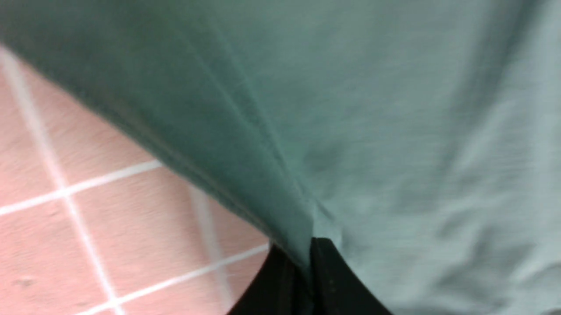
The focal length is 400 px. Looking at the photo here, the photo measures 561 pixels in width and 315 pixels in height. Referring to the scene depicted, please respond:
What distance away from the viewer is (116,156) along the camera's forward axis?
0.14 meters

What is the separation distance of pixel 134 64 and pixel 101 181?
0.142 feet

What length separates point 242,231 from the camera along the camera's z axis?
164mm

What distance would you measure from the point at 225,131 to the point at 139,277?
0.07m

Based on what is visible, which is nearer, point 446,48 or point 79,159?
point 79,159

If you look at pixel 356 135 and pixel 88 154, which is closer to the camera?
pixel 88 154

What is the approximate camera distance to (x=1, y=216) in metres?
0.14

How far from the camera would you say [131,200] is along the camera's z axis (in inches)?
5.76

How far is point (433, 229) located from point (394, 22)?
0.316ft

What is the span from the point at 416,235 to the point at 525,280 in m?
0.08

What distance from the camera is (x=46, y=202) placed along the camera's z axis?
0.451 feet

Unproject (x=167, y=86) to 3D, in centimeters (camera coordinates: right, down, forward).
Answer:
(-4.1, -2.6, 13.4)

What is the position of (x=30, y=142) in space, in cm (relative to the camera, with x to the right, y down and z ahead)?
(-8.4, -0.7, 13.0)

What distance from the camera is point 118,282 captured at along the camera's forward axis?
156mm

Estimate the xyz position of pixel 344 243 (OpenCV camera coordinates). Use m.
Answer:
(0.025, 0.036, 0.178)

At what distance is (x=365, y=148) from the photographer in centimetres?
16.1

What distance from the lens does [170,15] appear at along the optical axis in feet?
0.42

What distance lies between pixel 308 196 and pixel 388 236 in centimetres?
4.7

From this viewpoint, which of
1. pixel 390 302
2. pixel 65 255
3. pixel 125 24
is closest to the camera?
pixel 125 24

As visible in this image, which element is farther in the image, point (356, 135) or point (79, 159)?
point (356, 135)

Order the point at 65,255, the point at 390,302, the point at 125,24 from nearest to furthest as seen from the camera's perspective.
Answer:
the point at 125,24 → the point at 65,255 → the point at 390,302

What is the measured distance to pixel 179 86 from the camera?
0.14 metres

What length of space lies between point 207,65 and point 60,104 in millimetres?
49
